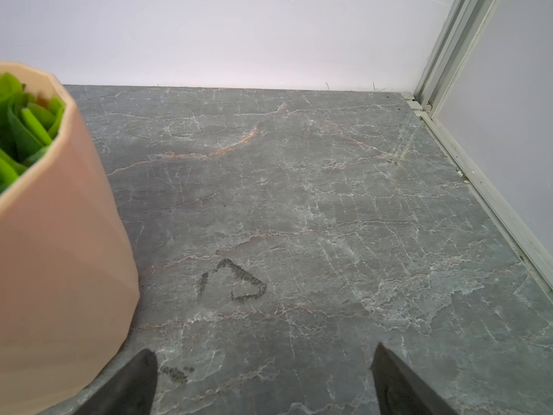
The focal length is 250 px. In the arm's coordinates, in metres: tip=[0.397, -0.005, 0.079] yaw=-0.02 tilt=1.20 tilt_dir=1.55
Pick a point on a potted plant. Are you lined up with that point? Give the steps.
Potted plant: at (19, 292)
Spot straight below the gripper: (263, 399)
Gap right in the picture ≈ -0.078 m
Gap up in the picture ≈ 0.010 m
Picture right, in the arm's axes = (cos(yaw), sin(yaw)) = (cos(-0.02), sin(-0.02)) = (1.000, -0.020)
Picture up, in the arm's axes = (-sin(yaw), cos(yaw)) = (0.020, 1.000)
Move = gap right × picture right + gap up × picture up = -0.078 × (1.000, -0.020) + 0.010 × (0.020, 1.000) = (-0.078, 0.012) m
Target = tip + move = (0.397, -0.005) + (-0.078, 0.012) = (0.319, 0.007) m
Distance to move = √((-0.078)² + 0.012²) = 0.079 m
Lined up (within 0.02 m)? 0.079 ≥ 0.02, so no
